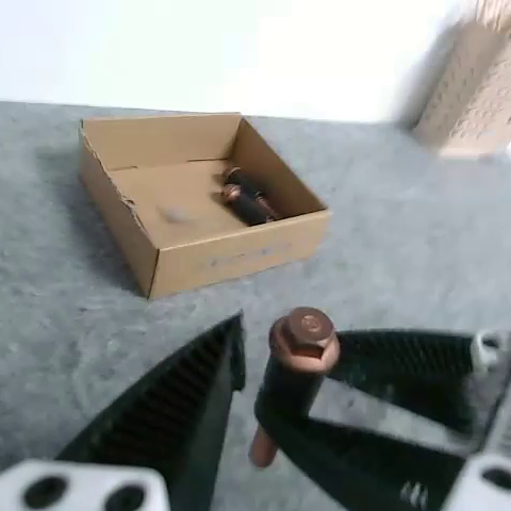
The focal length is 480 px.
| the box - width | 6.4 inches |
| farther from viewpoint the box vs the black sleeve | the box |
